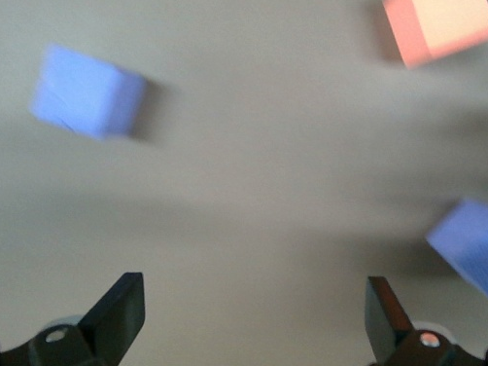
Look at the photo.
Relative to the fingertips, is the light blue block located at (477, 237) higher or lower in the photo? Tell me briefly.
The light blue block located at (477, 237) is higher in the photo.
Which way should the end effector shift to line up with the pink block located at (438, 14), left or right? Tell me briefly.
Right, I think.
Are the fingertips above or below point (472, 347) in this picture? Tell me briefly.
In the picture, the fingertips are above point (472, 347).
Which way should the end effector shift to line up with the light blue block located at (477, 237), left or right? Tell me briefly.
Right, I think.
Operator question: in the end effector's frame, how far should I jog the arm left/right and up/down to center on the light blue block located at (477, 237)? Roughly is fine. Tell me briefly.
It's 0.19 metres right and 0.03 metres down.
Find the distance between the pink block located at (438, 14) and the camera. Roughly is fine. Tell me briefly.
Estimated at 0.29 metres.
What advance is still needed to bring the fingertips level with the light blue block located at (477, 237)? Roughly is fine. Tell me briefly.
It's 0.17 metres.
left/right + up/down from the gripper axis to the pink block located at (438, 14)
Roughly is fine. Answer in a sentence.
It's 0.14 metres right and 0.16 metres up in the gripper's frame.
